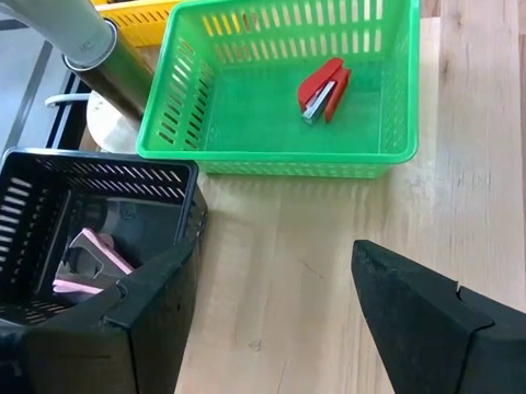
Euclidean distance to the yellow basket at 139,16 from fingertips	25cm.
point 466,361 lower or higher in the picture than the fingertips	Lower.
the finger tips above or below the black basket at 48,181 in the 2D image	Below.
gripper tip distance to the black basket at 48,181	24cm.
